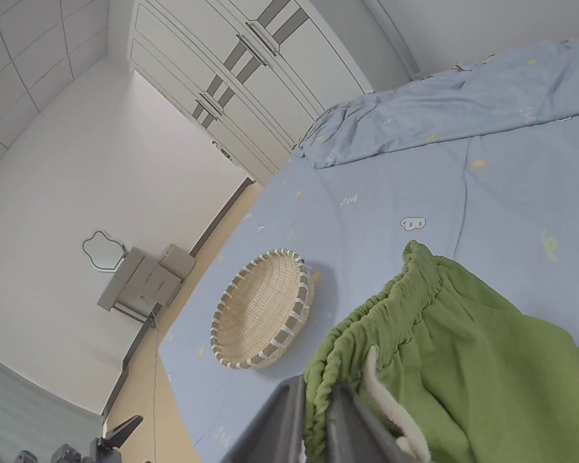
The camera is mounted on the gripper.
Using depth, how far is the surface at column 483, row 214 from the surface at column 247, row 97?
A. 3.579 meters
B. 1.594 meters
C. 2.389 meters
B. 1.594 meters
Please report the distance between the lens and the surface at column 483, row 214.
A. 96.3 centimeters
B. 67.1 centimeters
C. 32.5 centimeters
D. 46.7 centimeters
C. 32.5 centimeters
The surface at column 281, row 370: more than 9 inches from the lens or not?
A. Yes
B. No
A. Yes
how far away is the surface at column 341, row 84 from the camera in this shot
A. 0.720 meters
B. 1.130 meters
B. 1.130 meters
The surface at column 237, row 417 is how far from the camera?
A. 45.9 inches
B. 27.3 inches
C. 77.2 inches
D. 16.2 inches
D. 16.2 inches
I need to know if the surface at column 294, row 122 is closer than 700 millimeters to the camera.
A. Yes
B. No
B. No
